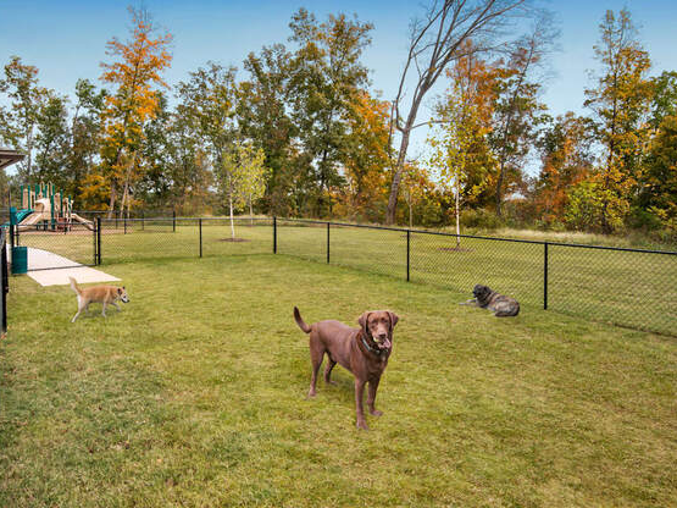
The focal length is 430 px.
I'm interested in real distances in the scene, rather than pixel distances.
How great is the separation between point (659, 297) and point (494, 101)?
1164 inches

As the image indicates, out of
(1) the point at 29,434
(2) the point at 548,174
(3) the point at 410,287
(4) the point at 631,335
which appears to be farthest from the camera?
(2) the point at 548,174

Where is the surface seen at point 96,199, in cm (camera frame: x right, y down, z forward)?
(-2117, -476, 3692)

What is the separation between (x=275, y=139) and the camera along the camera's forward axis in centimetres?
4044

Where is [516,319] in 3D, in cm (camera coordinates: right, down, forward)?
(277, 102, 691)

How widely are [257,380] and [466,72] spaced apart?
3112cm

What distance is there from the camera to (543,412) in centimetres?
382

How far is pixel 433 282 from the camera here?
9814 millimetres

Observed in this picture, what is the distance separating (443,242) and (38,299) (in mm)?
15877

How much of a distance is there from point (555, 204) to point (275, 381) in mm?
37240

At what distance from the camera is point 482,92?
32158 mm

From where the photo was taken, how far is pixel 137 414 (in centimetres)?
348

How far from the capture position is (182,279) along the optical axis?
9494 millimetres

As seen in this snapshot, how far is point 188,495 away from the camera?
8.29 ft

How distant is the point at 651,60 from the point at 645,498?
26341 mm

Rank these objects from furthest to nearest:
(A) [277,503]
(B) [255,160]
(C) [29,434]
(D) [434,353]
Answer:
1. (B) [255,160]
2. (D) [434,353]
3. (C) [29,434]
4. (A) [277,503]

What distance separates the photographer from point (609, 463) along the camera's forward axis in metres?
3.08

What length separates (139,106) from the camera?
31485 mm

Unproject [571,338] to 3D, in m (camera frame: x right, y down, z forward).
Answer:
(3.12, 1.14, 5.97)

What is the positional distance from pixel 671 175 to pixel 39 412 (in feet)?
114

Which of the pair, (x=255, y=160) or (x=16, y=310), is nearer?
(x=16, y=310)

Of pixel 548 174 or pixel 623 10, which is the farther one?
pixel 548 174

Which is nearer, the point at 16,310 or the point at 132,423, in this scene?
the point at 132,423
